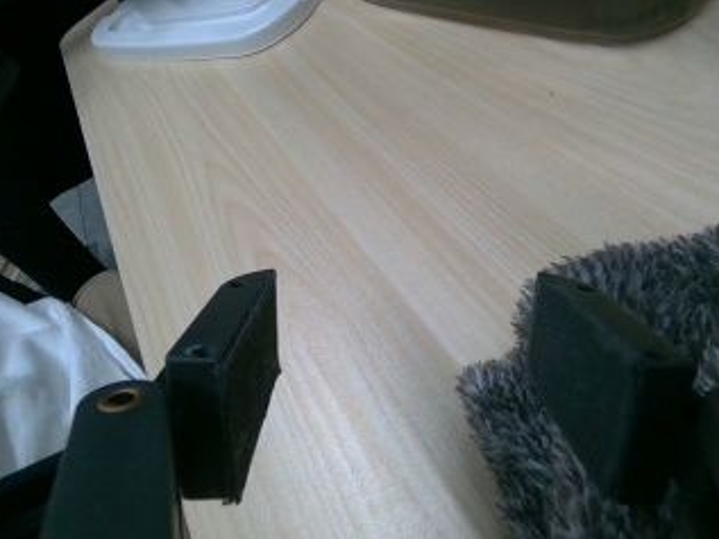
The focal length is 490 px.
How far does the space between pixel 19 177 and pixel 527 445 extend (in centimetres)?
45.4

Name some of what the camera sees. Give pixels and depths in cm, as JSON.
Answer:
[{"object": "cloth", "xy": [713, 279], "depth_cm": 10.8}]

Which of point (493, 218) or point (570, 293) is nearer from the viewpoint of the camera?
point (570, 293)

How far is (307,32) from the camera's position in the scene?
12.01 inches

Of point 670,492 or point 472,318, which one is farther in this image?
point 472,318

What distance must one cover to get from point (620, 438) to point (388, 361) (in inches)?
4.10

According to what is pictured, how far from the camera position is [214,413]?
0.231 feet

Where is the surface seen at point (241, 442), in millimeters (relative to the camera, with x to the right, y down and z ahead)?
(-19, 27, 77)

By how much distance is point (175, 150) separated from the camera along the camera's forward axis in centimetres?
29.3

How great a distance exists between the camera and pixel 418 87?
0.773 ft

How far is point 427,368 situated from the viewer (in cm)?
16.1

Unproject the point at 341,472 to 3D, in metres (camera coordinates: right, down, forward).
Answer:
(-0.006, 0.063, 0.153)

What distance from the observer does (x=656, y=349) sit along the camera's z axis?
0.066m

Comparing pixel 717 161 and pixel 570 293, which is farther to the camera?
pixel 717 161

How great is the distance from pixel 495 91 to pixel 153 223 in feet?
0.604

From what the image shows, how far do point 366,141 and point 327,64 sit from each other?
7.6cm

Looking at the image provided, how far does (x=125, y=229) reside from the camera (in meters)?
0.269

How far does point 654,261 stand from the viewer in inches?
4.39
